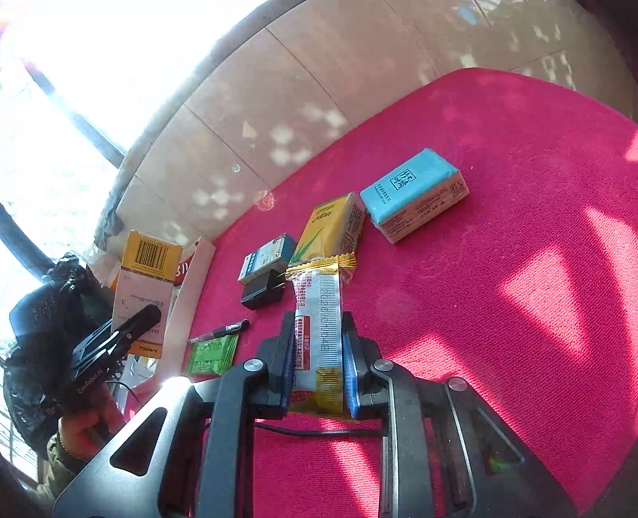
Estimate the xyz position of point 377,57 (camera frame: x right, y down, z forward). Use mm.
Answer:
(103, -340, 300)

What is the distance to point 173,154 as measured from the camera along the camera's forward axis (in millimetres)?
393

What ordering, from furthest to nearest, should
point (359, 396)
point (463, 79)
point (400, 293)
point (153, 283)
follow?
point (463, 79) → point (153, 283) → point (400, 293) → point (359, 396)

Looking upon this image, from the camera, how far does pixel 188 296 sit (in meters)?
0.370

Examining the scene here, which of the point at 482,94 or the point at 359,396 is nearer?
the point at 359,396

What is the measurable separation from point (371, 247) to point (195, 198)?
419 millimetres

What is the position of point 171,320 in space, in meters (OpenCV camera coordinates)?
(-0.219, 0.091, 0.321)

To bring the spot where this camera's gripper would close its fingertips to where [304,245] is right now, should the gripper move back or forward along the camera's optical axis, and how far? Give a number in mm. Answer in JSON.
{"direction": "forward", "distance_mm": 81}

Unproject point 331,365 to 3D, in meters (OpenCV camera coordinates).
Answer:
(0.006, 0.042, 0.092)

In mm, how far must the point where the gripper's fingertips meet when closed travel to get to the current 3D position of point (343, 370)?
40

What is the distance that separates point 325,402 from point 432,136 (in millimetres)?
268

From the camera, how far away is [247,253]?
361mm

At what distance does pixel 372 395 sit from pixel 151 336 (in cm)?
21.3

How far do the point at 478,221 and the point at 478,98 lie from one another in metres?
0.206

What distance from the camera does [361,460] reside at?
99 mm

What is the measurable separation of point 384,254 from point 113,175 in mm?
836

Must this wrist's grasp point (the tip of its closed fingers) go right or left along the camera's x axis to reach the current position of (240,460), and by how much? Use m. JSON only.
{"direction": "left", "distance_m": 0.019}

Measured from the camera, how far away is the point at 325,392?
0.291 ft

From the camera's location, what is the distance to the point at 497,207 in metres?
0.131

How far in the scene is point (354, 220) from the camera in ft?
0.676

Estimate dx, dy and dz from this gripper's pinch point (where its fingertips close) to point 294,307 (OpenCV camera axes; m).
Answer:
(-0.020, 0.006, 0.087)

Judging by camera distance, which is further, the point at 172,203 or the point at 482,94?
the point at 172,203

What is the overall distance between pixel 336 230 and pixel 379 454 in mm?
160

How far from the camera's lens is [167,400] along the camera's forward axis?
5.7cm

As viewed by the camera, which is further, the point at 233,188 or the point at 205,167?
the point at 233,188

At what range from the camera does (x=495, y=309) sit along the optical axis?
0.103 m

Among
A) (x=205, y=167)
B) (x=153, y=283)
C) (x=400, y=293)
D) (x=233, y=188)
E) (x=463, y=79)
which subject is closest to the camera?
(x=400, y=293)
